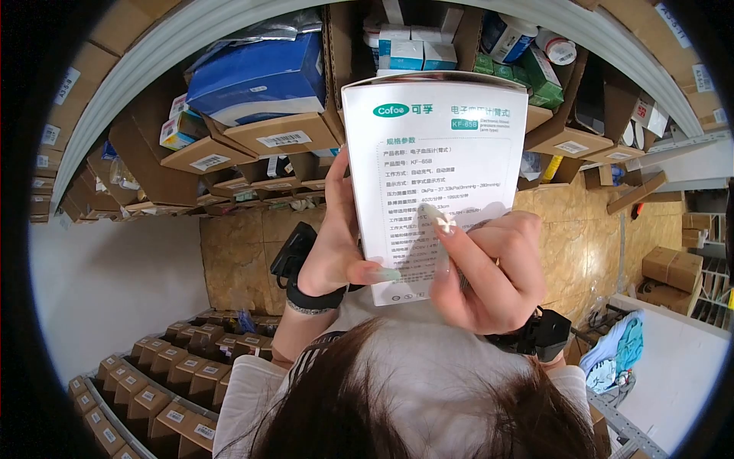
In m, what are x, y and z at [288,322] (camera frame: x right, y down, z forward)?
(-0.121, 0.106, 0.252)

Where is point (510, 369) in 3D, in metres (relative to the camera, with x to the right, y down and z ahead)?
(0.106, 0.117, 0.159)

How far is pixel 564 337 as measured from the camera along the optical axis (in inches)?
5.22

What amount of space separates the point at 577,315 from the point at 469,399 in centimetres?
216.6

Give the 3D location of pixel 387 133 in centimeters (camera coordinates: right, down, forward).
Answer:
(-0.1, -5.1, 10.9)

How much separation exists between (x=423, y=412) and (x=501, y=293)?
0.347 ft

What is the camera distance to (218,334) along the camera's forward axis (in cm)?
87.0

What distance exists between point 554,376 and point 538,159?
518 millimetres

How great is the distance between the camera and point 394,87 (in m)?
0.096

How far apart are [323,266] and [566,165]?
0.702 meters

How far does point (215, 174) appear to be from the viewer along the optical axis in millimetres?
506

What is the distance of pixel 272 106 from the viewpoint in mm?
202

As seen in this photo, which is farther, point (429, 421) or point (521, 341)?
point (521, 341)

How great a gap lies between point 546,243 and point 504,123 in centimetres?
167.7

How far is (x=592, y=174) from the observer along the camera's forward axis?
1294 mm

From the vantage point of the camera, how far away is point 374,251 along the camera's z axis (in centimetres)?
15.5

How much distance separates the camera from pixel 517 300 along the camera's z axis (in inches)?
4.77

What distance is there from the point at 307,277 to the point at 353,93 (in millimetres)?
161

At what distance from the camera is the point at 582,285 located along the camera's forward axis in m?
1.461
